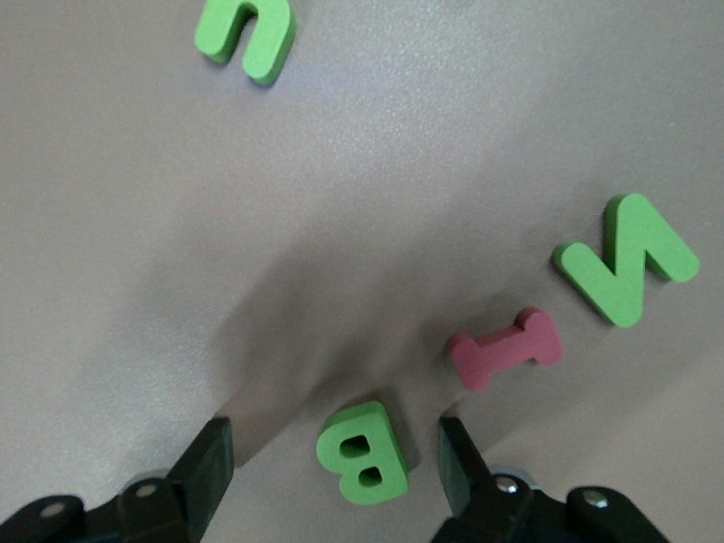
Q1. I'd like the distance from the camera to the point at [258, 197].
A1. around 134 mm

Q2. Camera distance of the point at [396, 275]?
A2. around 137 mm

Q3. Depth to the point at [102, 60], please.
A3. around 128 mm

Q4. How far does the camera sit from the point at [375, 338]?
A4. around 142 mm

